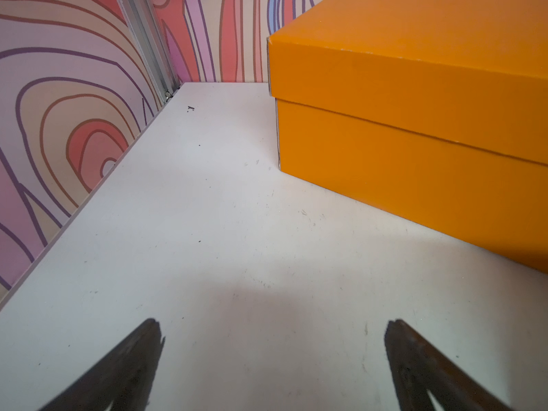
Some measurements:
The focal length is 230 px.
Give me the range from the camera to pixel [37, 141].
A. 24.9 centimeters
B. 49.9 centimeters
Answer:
A
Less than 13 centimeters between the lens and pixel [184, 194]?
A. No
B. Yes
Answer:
A
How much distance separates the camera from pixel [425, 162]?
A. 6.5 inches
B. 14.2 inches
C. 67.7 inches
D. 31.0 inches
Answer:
A
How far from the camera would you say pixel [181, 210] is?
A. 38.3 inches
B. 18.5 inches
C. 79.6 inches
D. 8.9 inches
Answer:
D
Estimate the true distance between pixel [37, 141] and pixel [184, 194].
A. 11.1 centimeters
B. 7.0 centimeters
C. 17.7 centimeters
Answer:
C
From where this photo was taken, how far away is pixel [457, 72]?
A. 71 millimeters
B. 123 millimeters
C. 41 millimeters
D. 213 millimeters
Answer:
B
